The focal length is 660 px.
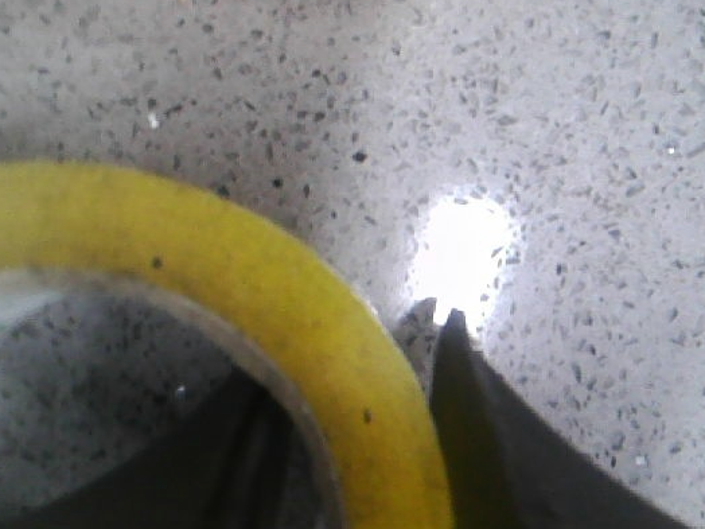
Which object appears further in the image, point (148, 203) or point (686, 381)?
point (686, 381)

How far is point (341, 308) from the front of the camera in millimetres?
92

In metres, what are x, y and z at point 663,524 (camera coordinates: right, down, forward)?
(0.032, 0.026, 0.068)

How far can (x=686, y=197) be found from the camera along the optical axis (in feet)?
0.462

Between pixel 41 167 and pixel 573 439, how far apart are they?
114mm

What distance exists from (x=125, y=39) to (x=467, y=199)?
0.079 m

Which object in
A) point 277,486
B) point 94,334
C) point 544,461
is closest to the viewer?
point 544,461

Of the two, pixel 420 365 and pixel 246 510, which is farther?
pixel 420 365

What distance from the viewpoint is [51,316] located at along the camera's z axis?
0.139 m

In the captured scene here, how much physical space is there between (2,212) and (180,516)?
1.93 inches

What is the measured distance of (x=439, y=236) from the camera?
0.140 meters

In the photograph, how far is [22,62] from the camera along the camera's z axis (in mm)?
138

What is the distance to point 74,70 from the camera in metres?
0.138

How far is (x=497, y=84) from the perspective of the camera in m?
0.140

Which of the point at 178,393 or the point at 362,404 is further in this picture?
the point at 178,393

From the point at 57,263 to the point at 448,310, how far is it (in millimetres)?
79

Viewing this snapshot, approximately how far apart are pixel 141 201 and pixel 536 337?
88 millimetres

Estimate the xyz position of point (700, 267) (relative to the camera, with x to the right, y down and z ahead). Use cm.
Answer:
(7.5, 0.1, 14.1)

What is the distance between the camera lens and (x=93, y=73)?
0.138 meters

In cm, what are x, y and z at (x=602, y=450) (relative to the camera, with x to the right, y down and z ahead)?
(5.3, 4.0, 14.2)

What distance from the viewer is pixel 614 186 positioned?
14.1 cm

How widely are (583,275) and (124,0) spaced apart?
0.113 meters

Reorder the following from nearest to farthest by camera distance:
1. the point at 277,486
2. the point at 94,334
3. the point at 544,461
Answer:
the point at 544,461
the point at 277,486
the point at 94,334
